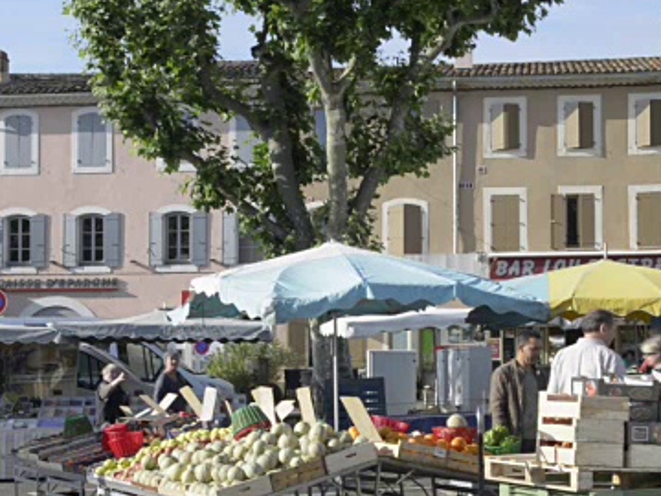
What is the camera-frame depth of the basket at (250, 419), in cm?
1124.2
